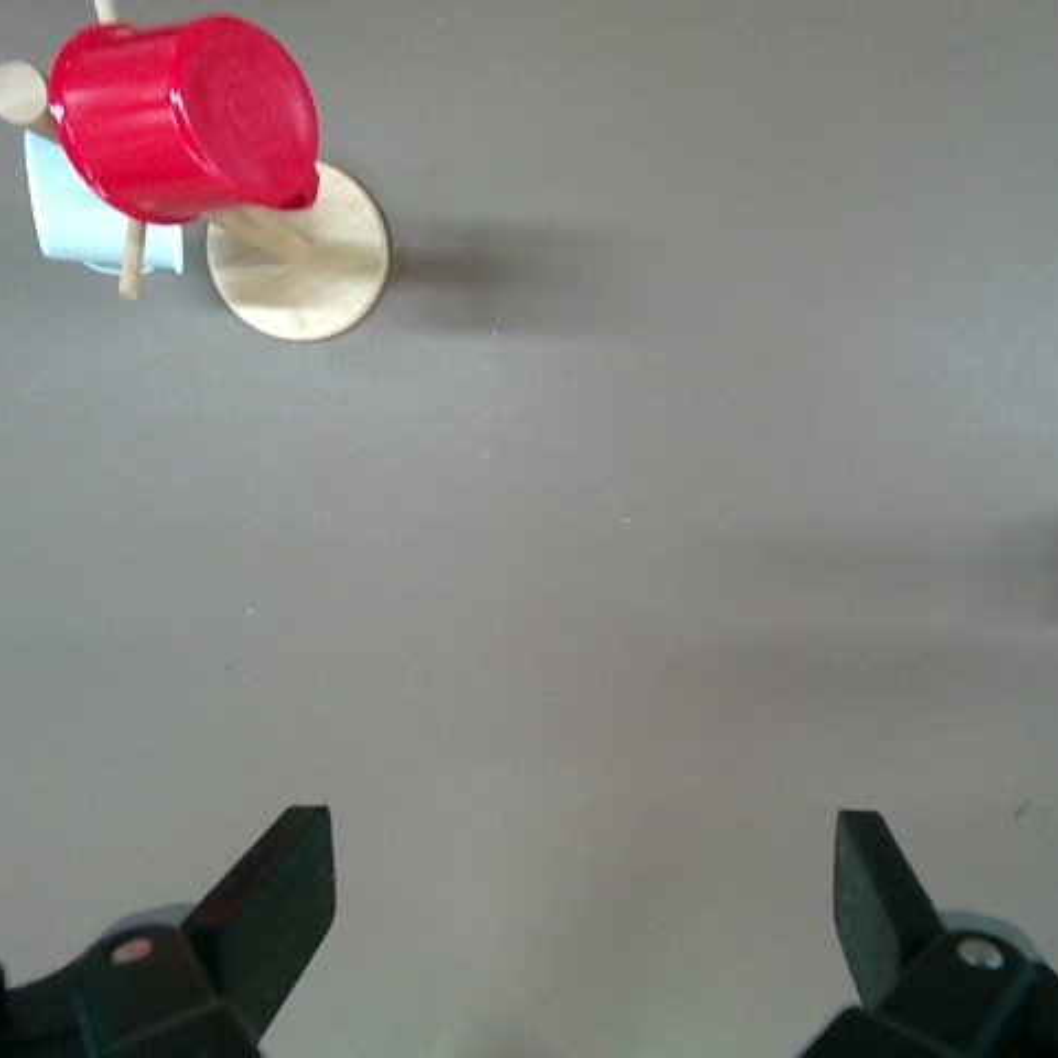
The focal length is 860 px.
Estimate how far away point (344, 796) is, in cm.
66.0
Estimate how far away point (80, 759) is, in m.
0.651
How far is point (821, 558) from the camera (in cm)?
64.2
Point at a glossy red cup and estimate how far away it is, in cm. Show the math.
Location: (179, 115)
Endpoints: (58, 130), (315, 109)
Apparent span = √((315 - 58)² + (130 - 109)²) = 258 px
True span ≈ 9.4 cm
Distance from the camera = focal length × true span / apparent span = 860 × 9.4 / 258 = 31.3 cm
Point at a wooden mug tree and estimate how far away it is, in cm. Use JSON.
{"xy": [303, 265], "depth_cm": 59.7}
